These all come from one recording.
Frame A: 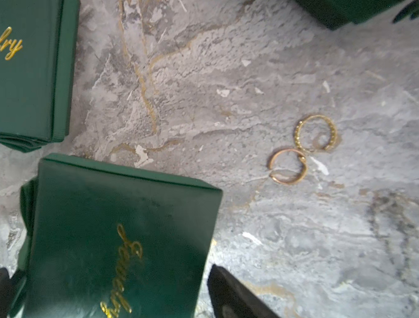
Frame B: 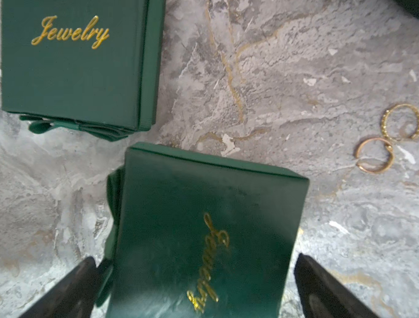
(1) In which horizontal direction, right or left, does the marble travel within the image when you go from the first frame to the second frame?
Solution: Right.
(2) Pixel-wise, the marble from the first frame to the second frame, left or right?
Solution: Right.
